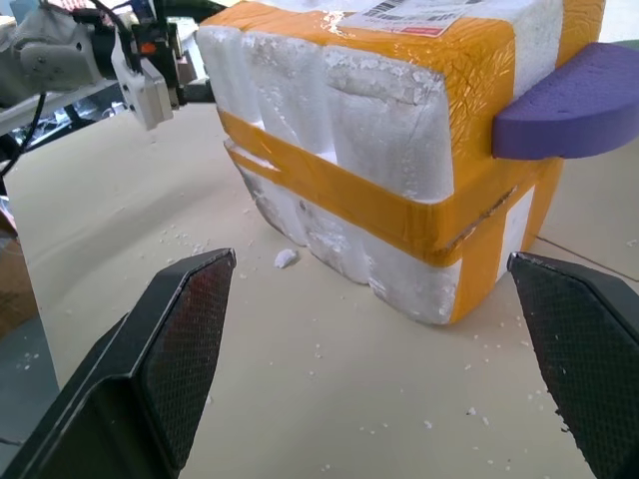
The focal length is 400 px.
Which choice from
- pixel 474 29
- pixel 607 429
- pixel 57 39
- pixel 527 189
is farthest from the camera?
pixel 57 39

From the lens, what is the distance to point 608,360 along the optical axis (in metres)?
0.065

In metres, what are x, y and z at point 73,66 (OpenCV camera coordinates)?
(-0.215, -0.154, 0.347)

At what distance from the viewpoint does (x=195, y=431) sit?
0.074 meters

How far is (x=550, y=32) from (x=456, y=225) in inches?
3.90

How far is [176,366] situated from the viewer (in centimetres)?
6.7

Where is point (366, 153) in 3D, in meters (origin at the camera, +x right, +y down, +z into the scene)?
(0.027, -0.045, 0.205)

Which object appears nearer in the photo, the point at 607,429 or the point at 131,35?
the point at 607,429

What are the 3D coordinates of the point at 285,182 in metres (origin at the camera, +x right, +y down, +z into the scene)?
(-0.024, -0.045, 0.311)

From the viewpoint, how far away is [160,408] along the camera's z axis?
0.061m

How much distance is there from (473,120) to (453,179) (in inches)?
1.08

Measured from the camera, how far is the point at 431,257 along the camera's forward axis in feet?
0.730

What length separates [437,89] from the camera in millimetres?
149

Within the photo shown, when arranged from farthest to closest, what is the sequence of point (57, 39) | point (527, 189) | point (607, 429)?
1. point (57, 39)
2. point (527, 189)
3. point (607, 429)

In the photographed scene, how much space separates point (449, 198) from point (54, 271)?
45.3cm

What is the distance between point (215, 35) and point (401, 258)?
192 mm

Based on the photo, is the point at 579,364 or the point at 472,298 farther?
the point at 472,298

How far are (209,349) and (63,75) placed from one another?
0.381 metres

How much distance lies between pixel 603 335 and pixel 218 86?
0.291 metres

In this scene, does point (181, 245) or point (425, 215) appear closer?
point (425, 215)

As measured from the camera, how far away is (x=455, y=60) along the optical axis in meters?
0.148

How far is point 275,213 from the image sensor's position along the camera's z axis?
36.5cm

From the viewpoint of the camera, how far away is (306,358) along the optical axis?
30.2 cm
